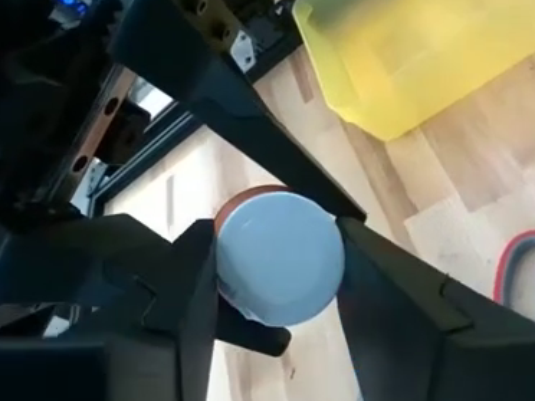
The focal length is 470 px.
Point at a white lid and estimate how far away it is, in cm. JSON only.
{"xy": [279, 239], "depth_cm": 9.7}
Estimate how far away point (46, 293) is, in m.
0.126
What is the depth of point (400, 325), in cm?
7.1
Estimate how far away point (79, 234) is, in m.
0.136
